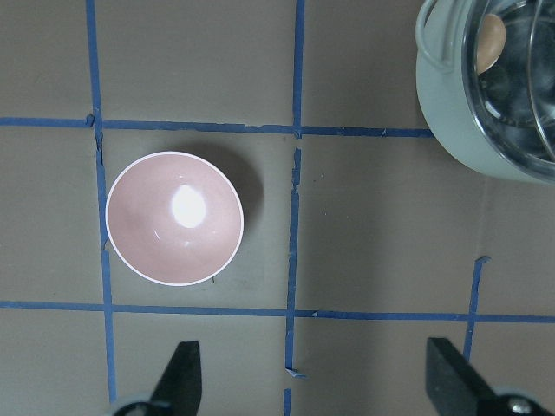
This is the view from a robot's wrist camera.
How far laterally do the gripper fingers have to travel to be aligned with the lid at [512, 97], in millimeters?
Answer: About 233 millimeters right, I think.
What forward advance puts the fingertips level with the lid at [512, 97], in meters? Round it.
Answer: It's 0.29 meters.
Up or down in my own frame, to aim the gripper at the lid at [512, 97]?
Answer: Go up.
